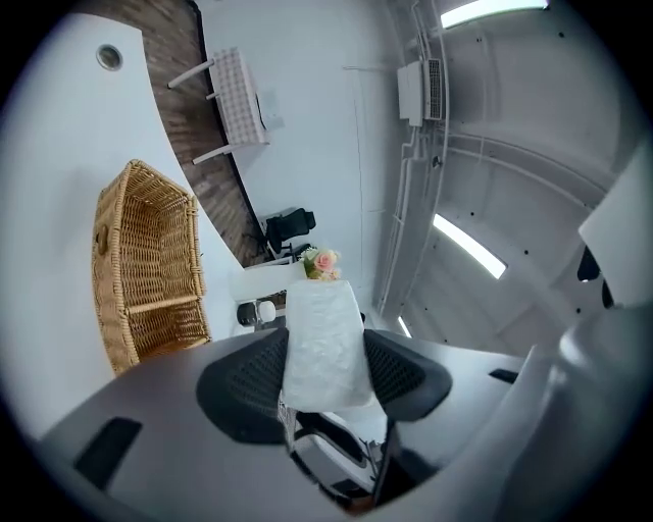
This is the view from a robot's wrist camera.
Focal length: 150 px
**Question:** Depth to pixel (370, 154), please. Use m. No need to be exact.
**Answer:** 2.30 meters

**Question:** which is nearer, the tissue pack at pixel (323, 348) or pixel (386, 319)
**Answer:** the tissue pack at pixel (323, 348)

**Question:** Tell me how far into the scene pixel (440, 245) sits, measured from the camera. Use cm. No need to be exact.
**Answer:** 286 centimeters

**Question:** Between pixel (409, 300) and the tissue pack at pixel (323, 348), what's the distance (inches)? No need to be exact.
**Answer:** 205 inches

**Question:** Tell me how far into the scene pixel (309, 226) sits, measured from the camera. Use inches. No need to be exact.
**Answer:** 107 inches

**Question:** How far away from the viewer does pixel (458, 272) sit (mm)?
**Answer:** 2489 millimeters

